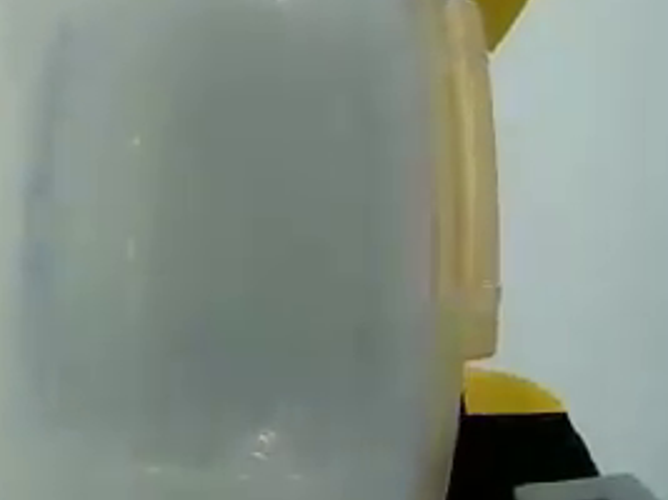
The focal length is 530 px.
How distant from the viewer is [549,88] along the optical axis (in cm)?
16.7

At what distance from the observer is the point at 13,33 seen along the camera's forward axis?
0.109m

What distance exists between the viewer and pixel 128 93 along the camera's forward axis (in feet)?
0.388

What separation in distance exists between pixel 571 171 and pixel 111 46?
0.488ft

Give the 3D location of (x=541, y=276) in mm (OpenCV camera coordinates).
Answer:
(68, 11, 165)

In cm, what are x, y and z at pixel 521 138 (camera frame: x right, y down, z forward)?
(6.3, -3.3, 16.5)

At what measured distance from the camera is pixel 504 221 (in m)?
0.164

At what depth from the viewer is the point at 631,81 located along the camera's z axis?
0.559ft

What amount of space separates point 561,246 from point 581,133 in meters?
0.038

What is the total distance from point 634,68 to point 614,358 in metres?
0.103

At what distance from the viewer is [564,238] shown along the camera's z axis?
0.166 meters

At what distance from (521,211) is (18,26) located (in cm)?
15.9

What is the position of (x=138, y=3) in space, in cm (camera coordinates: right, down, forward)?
(-4.8, -6.2, 11.7)

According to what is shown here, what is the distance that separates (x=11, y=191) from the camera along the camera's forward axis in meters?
0.112

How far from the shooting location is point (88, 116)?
116 mm

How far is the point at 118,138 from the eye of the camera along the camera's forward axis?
118 mm

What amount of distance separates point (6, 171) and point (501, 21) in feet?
0.394

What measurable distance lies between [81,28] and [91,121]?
0.082 feet
